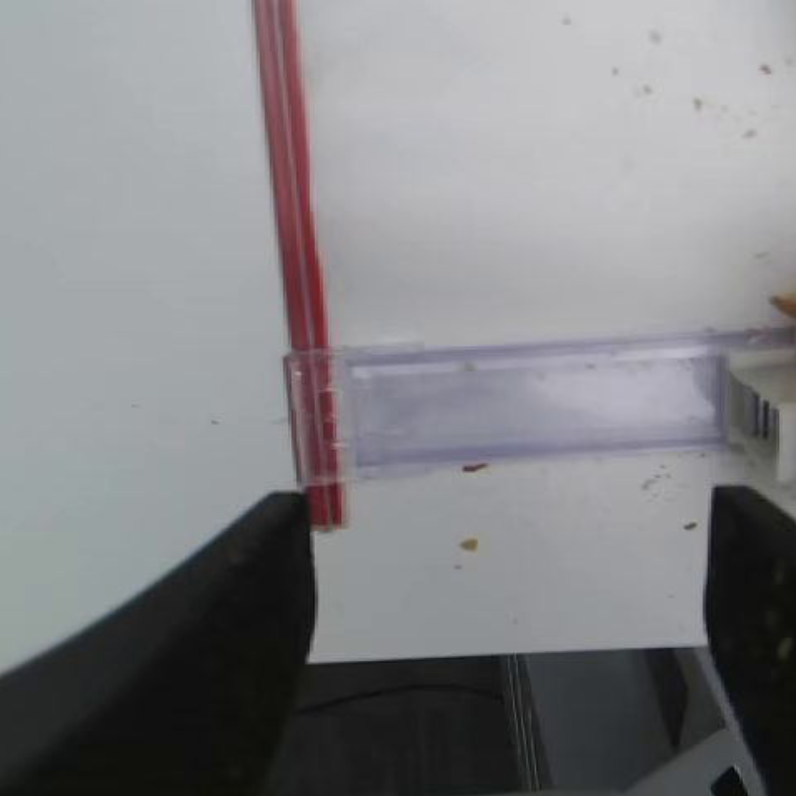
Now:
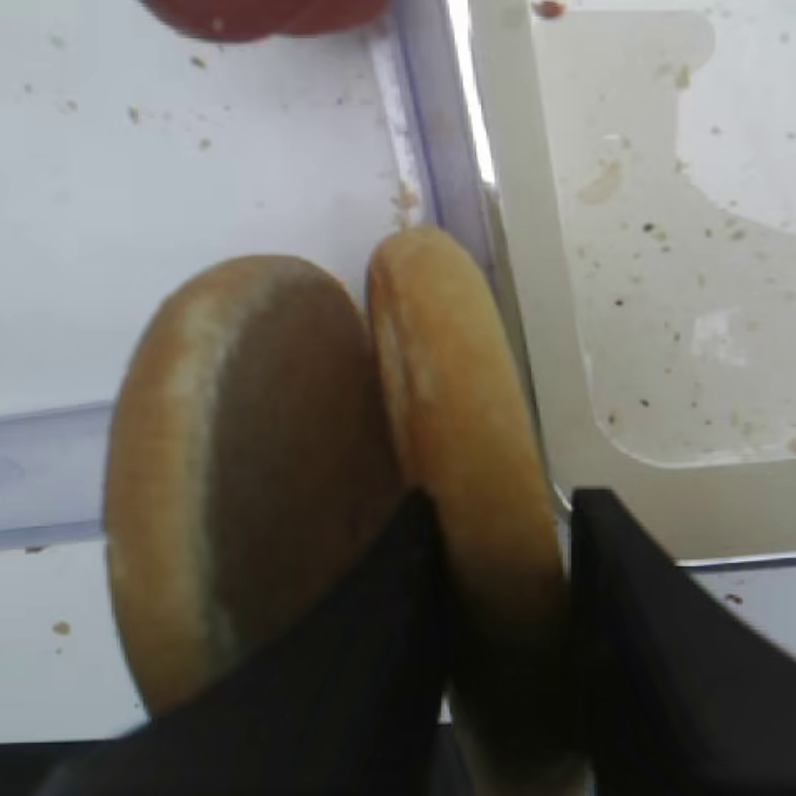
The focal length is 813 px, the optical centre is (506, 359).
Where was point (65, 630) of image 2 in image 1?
[473, 546]
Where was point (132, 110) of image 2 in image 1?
[697, 100]
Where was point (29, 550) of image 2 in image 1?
[465, 469]
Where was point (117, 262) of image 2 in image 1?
[641, 222]
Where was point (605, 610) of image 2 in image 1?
on the gripper
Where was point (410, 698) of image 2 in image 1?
on the gripper
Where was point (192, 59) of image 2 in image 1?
[762, 66]
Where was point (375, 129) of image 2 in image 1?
out of view
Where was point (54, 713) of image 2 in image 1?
[434, 628]
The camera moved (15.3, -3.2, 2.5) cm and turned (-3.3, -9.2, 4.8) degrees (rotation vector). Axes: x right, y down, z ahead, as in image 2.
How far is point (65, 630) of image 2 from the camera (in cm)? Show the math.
Match in image 1: (473, 546)
Lens distortion: small
Without the rotation = (473, 546) rotated by (3.3, 9.2, -4.8) degrees = (617, 495)
Disparity in x = 617 − 65 = 552 px
Pixels from centre = 617 − 506 = 111 px
Depth = (focal length × move right − pixels from centre × move ahead) / disparity = (813 × 15.3 − 111 × 2.5) / 552 = (12438.9 − 277.5) / 552 = 12161.4 / 552 = 22.0 cm
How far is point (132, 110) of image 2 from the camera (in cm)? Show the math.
Match in image 1: (697, 100)
Lens distortion: small
Without the rotation = (697, 100) rotated by (3.3, 9.2, -4.8) degrees = (821, 10)
Disparity in x = 821 − 132 = 689 px
Pixels from centre = 821 − 506 = 315 px
Depth = (focal length × move right − pixels from centre × move ahead) / disparity = (813 × 15.3 − 315 × 2.5) / 689 = (12438.9 − 787.5) / 689 = 11651.4 / 689 = 16.9 cm
